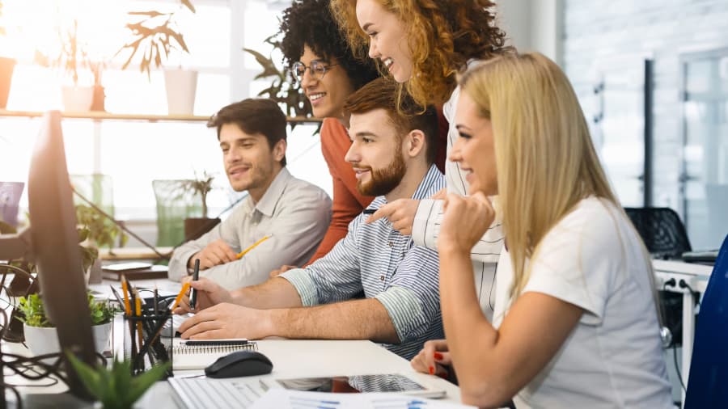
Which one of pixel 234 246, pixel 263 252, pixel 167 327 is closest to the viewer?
pixel 167 327

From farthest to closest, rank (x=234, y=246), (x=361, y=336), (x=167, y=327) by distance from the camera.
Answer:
(x=234, y=246)
(x=361, y=336)
(x=167, y=327)

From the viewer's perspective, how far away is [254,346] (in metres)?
1.55

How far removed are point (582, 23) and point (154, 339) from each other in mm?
5971

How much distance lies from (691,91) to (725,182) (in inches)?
27.5

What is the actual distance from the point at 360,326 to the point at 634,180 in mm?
5006

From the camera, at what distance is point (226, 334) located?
1.61 meters

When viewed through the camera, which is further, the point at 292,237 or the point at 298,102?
the point at 298,102

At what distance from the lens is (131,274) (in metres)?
2.78

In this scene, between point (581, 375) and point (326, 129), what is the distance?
1662 mm

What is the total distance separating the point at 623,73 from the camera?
6164 mm

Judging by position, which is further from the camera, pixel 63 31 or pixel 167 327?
pixel 63 31

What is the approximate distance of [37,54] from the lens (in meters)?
3.14

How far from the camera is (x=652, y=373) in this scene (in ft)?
3.70

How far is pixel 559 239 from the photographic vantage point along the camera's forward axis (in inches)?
43.4

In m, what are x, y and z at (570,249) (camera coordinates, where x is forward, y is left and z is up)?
(1.08, -0.29, -0.06)

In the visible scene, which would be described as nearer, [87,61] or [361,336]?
[361,336]

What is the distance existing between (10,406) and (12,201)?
4.30 feet

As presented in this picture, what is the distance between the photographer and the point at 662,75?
5812 mm

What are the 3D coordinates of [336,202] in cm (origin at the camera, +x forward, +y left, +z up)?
(250, 9, 1)

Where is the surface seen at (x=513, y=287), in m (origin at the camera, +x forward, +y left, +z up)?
(1.20, -0.23, -0.13)

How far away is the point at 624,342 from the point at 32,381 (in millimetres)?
914

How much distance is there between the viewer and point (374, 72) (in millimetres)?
2643
